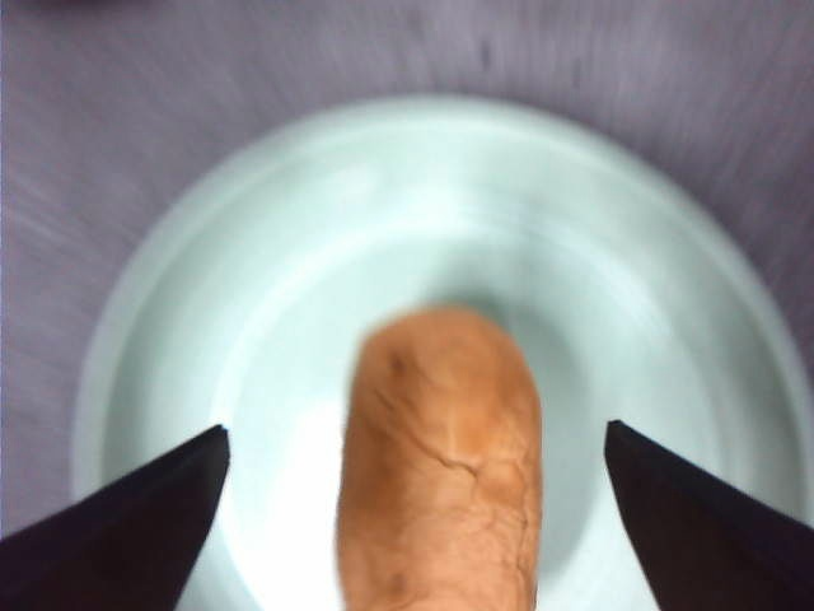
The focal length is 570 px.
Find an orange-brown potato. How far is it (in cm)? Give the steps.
Pixel: (441, 495)
Edges: (344, 459), (539, 459)
Size in pixels = 539 − 344 = 195 px
Real size ≈ 4.5 cm
Depth = focal length × real size ÷ size in pixels = 570 × 4.5 ÷ 195 = 13.2 cm
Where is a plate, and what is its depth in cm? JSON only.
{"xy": [369, 213], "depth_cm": 17.0}
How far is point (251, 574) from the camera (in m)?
0.18
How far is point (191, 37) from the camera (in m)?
0.20
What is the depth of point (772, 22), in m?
0.16
